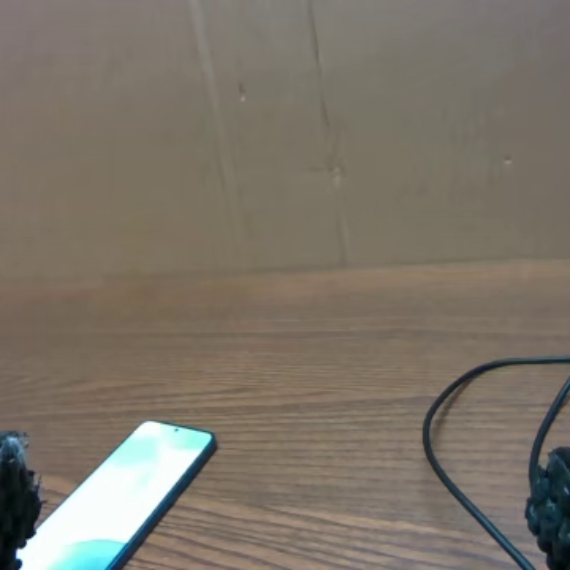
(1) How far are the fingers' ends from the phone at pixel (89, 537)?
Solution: 29.4 cm
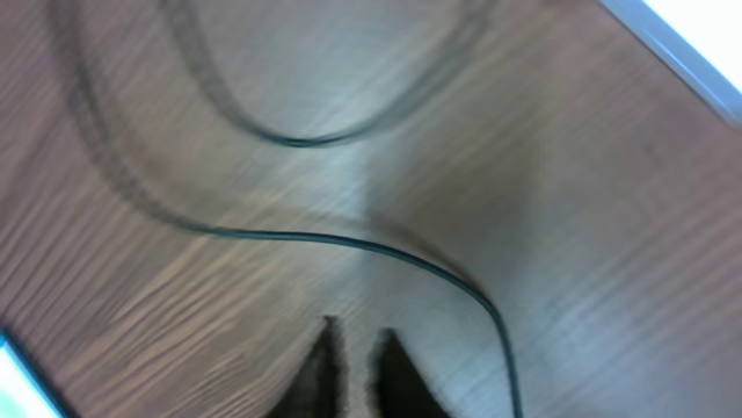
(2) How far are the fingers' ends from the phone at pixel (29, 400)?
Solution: 29.7 cm
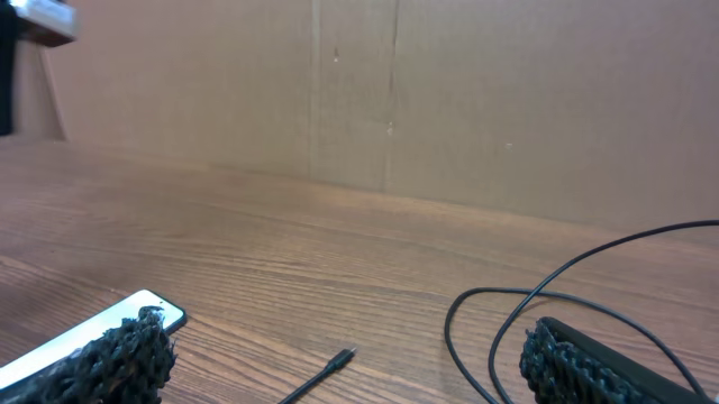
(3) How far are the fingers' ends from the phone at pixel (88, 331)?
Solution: 36.3 cm
